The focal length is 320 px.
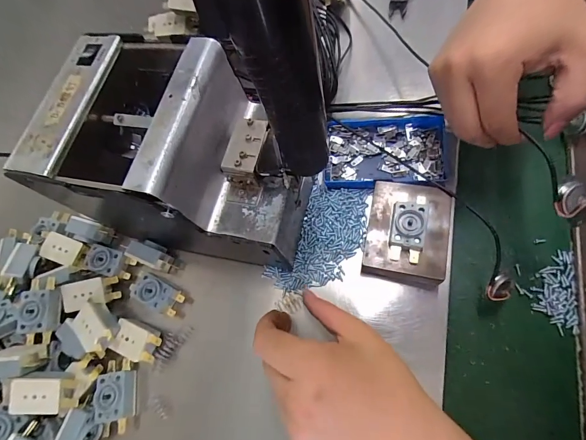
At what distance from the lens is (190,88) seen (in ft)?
0.685

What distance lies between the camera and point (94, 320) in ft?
0.942

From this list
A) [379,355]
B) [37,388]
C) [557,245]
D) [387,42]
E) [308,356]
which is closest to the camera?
[308,356]

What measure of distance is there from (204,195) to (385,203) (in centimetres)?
15.1

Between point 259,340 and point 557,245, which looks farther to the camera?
point 557,245

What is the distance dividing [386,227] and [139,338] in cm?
23.4

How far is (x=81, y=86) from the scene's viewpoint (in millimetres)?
226

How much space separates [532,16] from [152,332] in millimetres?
377

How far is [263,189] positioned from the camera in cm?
24.6

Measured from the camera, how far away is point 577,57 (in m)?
0.201

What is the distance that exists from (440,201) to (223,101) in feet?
0.629

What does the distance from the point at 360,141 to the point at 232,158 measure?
153 mm

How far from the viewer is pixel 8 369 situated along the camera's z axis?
26.1cm

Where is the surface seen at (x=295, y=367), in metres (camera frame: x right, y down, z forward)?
(0.001, 0.092, 0.203)

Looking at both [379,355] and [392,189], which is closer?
[379,355]

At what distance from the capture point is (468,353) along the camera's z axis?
0.270 m

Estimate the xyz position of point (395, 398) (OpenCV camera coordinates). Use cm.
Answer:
(6.6, 11.4, 20.8)

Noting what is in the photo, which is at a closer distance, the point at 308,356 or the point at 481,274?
the point at 308,356

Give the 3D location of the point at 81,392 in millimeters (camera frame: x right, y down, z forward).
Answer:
(-178, 145, 273)

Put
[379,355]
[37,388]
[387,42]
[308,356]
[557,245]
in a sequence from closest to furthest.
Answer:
[308,356] < [379,355] < [37,388] < [557,245] < [387,42]

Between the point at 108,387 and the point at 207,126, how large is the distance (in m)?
0.235

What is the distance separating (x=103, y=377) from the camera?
28.2 cm

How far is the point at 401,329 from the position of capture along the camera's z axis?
0.881ft
